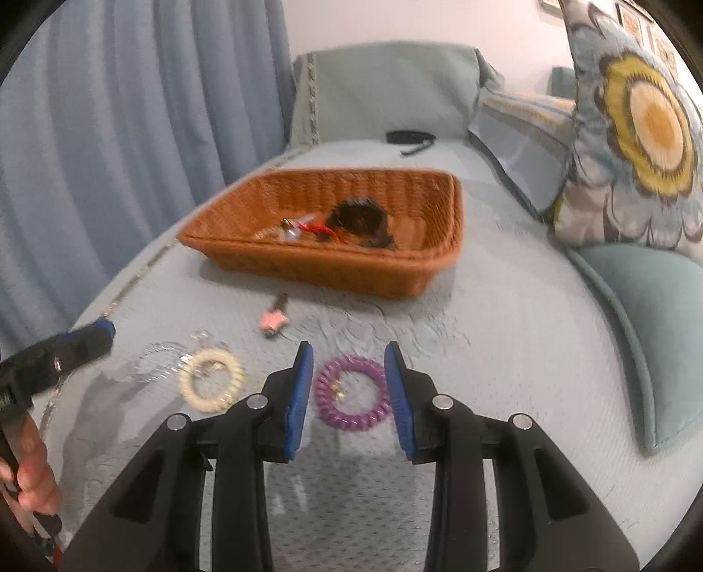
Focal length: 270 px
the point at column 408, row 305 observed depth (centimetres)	23
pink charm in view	yes
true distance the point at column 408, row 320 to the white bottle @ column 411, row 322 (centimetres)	white bottle not visible
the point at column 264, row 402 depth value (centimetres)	8
